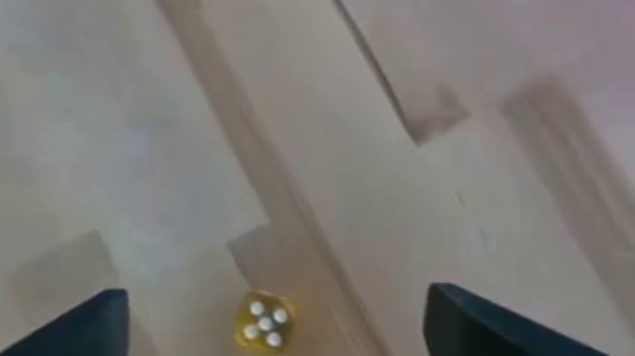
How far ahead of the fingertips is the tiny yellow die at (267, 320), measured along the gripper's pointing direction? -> Around 1.5 in forward.
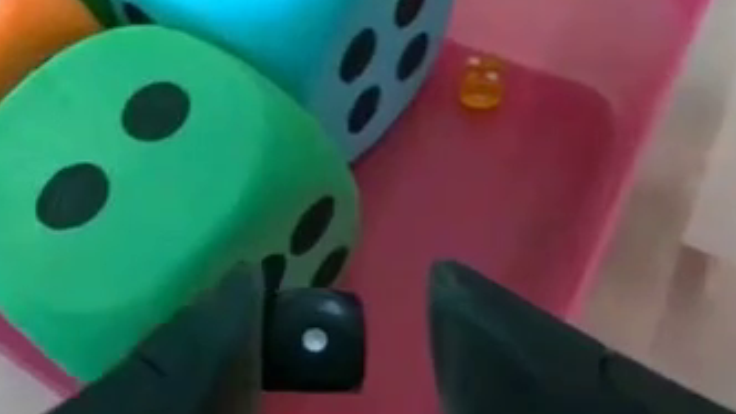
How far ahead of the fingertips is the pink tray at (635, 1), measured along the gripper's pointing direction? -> Around 4.7 in forward.
